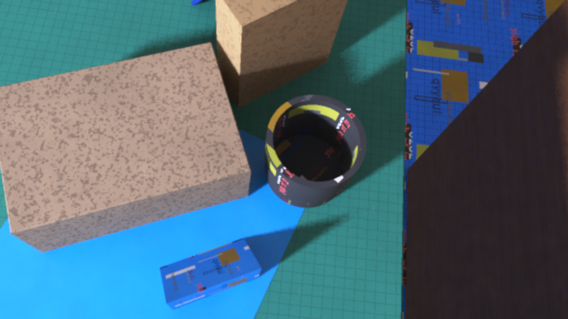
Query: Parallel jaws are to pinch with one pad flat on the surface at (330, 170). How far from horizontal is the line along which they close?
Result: 90 deg.
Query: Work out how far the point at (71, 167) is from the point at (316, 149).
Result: 0.206 m.
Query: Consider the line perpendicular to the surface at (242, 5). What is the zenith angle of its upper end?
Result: 0 deg.
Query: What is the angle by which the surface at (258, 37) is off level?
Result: 90 deg.
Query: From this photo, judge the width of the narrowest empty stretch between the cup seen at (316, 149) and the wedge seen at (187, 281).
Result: 0.047 m.
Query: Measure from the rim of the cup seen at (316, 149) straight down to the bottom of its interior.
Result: 0.063 m.
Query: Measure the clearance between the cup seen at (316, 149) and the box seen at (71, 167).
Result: 0.017 m.
